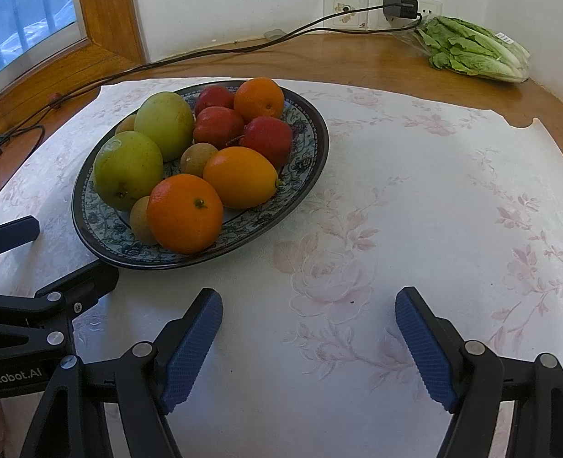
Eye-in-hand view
Input: How far away from the viewer does the point at (208, 10) sit, in meters?
Output: approx. 0.365 meters
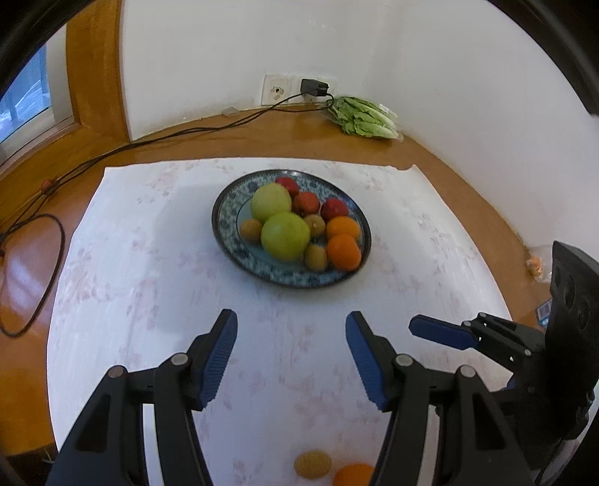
Input: How far away from the viewer does the point at (464, 333) sit, in meters?
Output: approx. 0.126 meters
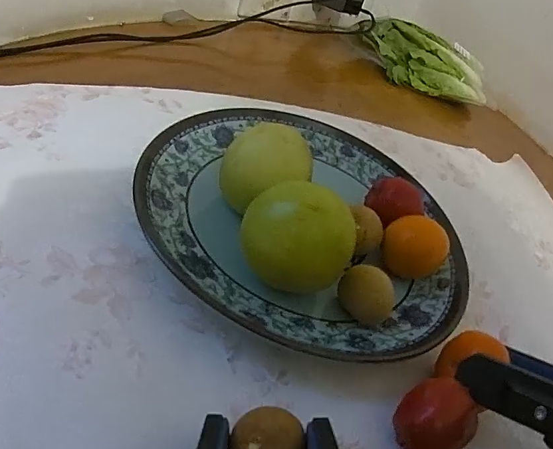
Input: How far away from the viewer does the point at (200, 232) sit, in meters?
Output: approx. 0.179 meters
